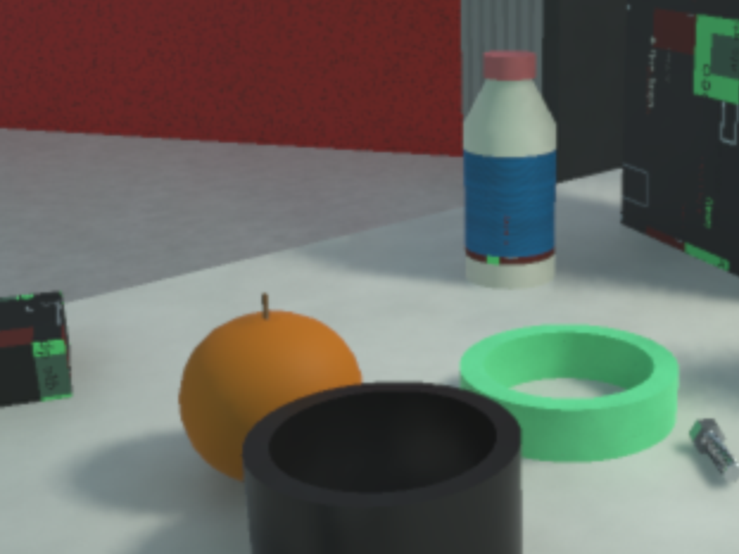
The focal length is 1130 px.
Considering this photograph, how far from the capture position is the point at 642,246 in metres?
0.735

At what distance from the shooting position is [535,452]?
459mm

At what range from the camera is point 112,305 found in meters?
0.669

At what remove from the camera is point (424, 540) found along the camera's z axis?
0.343m

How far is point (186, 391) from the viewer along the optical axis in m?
0.438

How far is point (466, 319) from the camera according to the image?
62.0 cm

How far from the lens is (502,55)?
0.640 metres
